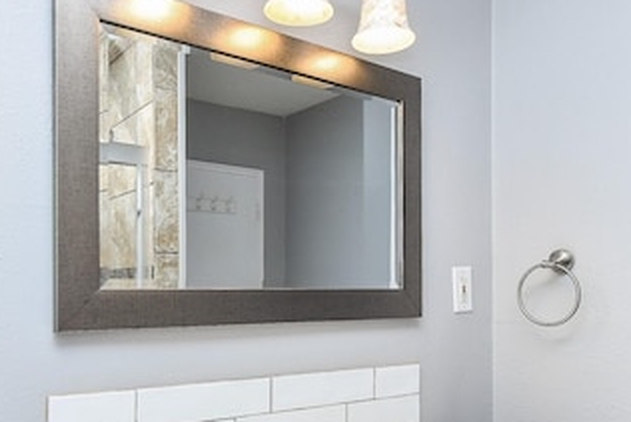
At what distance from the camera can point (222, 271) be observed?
1.14 m

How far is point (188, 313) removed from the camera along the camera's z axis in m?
1.06

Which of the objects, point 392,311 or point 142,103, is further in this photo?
point 392,311

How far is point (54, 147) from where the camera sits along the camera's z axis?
3.11 ft

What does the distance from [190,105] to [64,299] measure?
1.46 feet

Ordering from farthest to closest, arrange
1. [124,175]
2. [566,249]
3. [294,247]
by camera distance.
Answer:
1. [566,249]
2. [294,247]
3. [124,175]

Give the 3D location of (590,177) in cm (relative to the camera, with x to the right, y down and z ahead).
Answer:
(66, -7, 152)

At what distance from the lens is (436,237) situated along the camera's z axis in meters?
1.56

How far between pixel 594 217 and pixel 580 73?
36cm

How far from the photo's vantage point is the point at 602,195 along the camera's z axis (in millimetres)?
1489

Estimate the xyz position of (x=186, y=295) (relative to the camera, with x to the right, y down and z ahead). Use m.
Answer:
(-0.24, 0.16, 1.06)

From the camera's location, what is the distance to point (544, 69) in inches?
64.9

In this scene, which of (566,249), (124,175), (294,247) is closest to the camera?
(124,175)

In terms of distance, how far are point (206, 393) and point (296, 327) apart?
0.26 m

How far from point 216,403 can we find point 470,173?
0.97 metres

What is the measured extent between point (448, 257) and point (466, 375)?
32 centimetres

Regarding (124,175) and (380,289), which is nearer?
(124,175)

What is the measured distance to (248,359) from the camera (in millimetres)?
1152

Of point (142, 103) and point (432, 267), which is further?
point (432, 267)

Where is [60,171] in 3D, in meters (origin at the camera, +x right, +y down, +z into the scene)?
(-0.42, -0.06, 0.94)

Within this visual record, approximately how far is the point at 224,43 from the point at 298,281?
0.51 m

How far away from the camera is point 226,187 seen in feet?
3.88

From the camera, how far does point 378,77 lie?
1.45 metres
